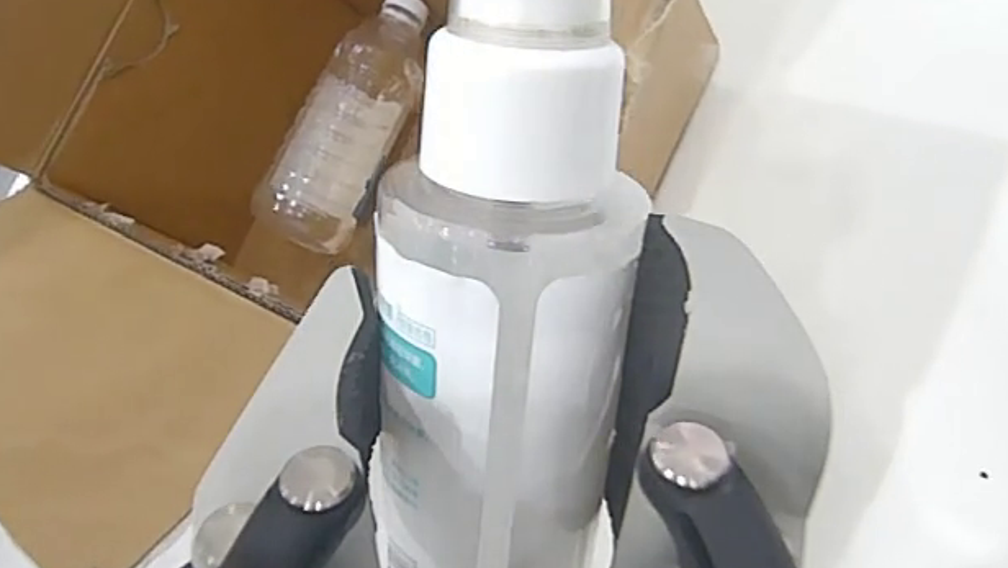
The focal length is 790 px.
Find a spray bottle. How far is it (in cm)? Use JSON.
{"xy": [509, 243], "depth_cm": 9.5}
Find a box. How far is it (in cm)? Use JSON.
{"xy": [123, 13], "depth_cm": 47.9}
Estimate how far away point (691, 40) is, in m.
0.404
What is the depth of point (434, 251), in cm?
9.8
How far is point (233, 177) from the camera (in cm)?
56.6
